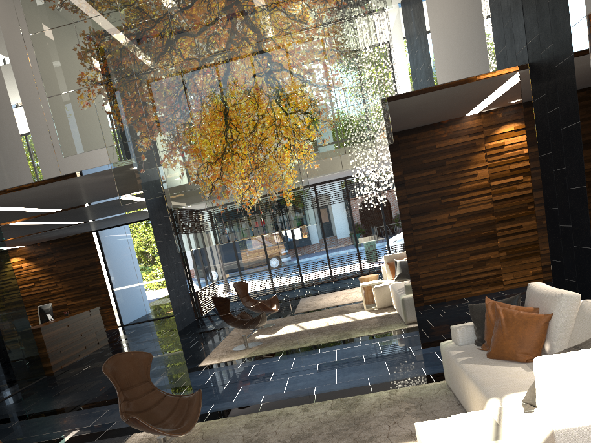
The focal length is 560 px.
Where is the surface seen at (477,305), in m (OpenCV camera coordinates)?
(1.48, 0.68, 4.54)

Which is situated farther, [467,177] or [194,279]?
[467,177]

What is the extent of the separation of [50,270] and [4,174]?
9.89 metres

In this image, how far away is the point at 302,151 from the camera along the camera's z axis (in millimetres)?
5561

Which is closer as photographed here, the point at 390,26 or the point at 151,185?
the point at 151,185

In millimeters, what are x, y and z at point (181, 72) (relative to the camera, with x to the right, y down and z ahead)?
(-1074, -1360, 5646)

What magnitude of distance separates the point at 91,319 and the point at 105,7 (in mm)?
8126

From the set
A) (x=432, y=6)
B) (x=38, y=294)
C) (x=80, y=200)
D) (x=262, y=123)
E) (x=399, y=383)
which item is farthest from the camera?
(x=38, y=294)

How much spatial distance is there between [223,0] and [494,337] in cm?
384

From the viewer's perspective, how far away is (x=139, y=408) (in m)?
4.45

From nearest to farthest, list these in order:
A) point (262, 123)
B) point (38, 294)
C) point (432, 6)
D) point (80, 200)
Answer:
point (262, 123) → point (432, 6) → point (80, 200) → point (38, 294)

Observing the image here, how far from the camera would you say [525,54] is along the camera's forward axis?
6.33m

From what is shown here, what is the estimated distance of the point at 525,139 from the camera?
9174mm

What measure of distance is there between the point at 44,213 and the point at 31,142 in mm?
3335

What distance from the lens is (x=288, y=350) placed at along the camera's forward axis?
6.49m

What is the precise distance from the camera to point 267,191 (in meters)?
5.58

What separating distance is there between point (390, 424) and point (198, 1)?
4153mm

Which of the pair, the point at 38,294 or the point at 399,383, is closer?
the point at 399,383

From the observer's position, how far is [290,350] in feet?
21.3

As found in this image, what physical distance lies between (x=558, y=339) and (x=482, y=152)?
5923mm

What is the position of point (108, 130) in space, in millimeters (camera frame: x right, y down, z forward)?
(-1809, -858, 5693)

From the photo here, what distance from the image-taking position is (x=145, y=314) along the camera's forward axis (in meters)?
15.9

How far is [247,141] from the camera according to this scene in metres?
5.60
